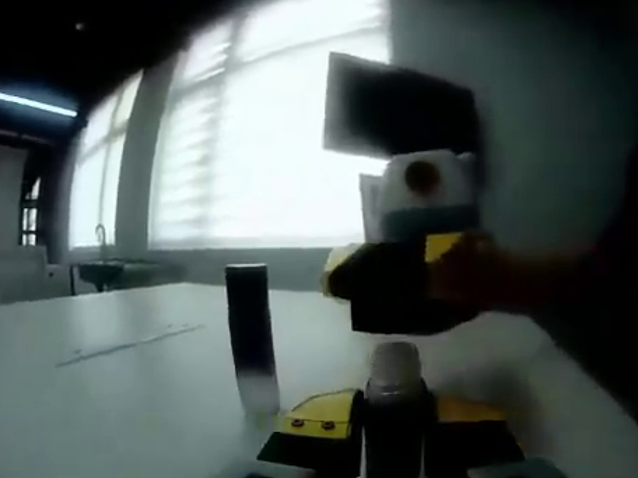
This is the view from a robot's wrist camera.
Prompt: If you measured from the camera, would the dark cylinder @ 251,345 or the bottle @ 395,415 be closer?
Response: The bottle

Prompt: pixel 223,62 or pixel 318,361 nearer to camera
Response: Pixel 318,361

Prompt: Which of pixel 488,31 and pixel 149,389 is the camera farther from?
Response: Pixel 488,31

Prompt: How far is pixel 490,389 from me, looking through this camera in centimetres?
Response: Approximately 22.1 cm

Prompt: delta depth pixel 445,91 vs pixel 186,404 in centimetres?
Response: Approximately 77.2 cm

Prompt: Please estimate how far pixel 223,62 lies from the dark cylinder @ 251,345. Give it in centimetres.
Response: Approximately 218.3 cm

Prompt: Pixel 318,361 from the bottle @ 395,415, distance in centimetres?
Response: Approximately 27.9 cm

